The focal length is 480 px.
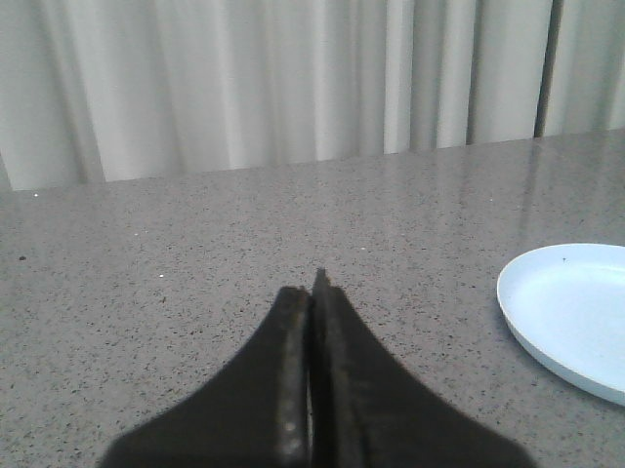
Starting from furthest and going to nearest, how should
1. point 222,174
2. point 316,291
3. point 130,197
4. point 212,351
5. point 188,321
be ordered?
point 222,174, point 130,197, point 188,321, point 212,351, point 316,291

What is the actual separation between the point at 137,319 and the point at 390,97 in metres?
0.482

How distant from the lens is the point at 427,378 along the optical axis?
12.72 inches

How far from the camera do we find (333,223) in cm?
53.7

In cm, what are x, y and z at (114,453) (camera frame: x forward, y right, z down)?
(5.6, -2.3, 2.8)

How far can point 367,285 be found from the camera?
16.72 inches

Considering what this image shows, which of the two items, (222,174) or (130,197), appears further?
(222,174)

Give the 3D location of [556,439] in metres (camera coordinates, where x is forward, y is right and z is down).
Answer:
(0.277, 0.139, 0.130)

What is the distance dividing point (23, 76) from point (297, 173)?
0.378m

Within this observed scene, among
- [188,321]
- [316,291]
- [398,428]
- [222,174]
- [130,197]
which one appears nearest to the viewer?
[398,428]

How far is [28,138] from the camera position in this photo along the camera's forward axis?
25.85 inches

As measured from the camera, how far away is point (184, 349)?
362 millimetres

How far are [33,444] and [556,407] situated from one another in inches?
12.62

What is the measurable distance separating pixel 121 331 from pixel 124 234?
18.1 centimetres

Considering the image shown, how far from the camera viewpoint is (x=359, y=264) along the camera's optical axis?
1.494ft

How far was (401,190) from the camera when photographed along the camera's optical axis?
610 millimetres

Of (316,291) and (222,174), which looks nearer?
(316,291)

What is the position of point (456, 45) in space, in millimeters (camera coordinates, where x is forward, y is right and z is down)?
(693, 206, -241)

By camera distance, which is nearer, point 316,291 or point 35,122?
point 316,291

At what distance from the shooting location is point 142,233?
1.772 feet

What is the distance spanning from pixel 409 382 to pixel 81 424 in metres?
0.299

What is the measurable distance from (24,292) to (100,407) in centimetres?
18.7

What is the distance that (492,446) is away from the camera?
0.061 m
